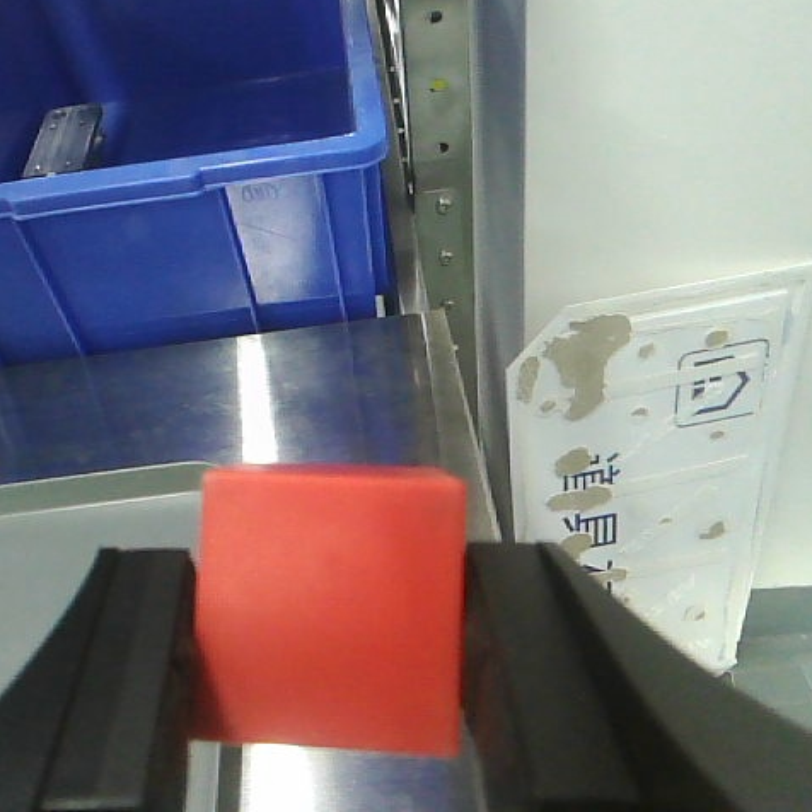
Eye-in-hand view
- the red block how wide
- about 3.4cm
